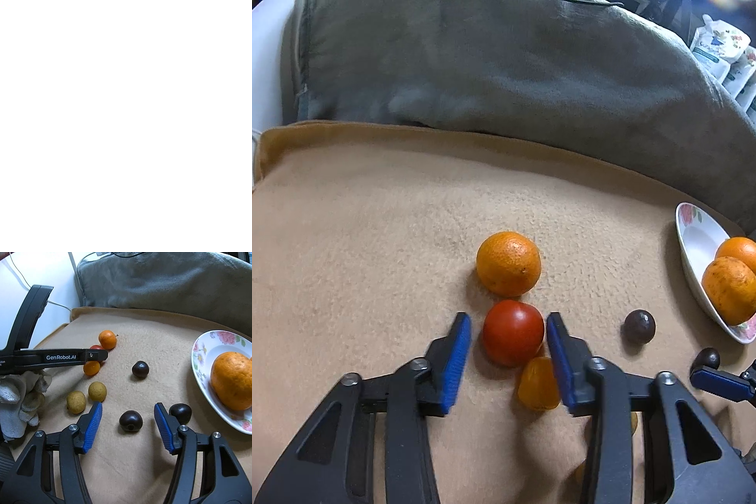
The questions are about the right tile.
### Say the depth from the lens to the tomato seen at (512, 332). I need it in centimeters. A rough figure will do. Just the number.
10

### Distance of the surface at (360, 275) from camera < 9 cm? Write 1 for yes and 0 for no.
0

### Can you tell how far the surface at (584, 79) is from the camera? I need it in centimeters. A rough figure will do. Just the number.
16

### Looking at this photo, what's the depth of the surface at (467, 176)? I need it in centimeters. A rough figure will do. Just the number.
19

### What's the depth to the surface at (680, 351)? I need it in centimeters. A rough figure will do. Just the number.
14

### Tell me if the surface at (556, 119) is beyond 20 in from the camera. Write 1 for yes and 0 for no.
0

